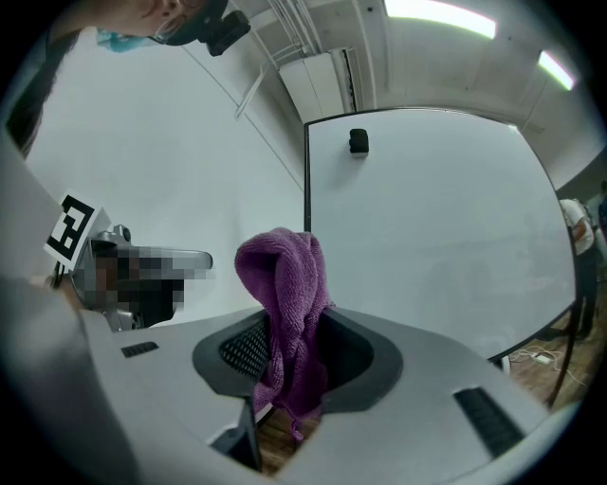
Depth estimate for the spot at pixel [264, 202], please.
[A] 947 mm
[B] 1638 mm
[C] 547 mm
[A] 947 mm

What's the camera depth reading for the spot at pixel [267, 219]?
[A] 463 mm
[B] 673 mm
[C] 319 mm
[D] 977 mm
[D] 977 mm

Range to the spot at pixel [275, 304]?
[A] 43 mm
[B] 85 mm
[B] 85 mm

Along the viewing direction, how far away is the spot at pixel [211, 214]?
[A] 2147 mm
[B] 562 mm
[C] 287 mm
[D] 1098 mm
[B] 562 mm

